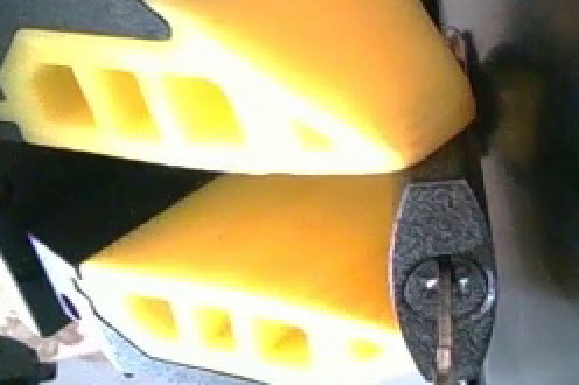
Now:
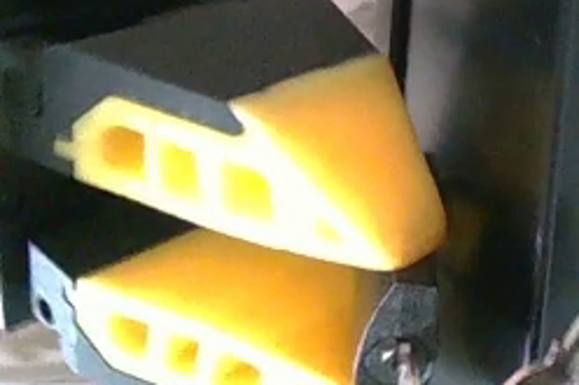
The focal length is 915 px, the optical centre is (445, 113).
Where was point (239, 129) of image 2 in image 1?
[167, 30]
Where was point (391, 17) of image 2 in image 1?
out of view
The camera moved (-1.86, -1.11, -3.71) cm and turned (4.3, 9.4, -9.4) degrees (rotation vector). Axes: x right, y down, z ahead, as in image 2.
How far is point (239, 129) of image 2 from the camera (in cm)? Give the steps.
In image 1: (167, 30)
Lens distortion: small
With the camera's turn undone = (167, 30) rotated by (-4.3, -9.4, 9.4) degrees = (9, 36)
Shift in x = 9 - 239 = -230 px
Pixels from centre = 9 - 445 = -436 px
Depth = (focal length * move right - pixels from centre * move ahead) / shift = (915 * (-1.86) - (-436) * (-3.71)) / (-230) = (-1701.9 - 1617.56) / (-230) = -3319.46 / (-230) = 14.4 cm
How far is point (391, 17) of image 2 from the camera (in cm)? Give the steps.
In image 1: out of view, so can't triangulate
Depth by eye ~ 20.8 cm
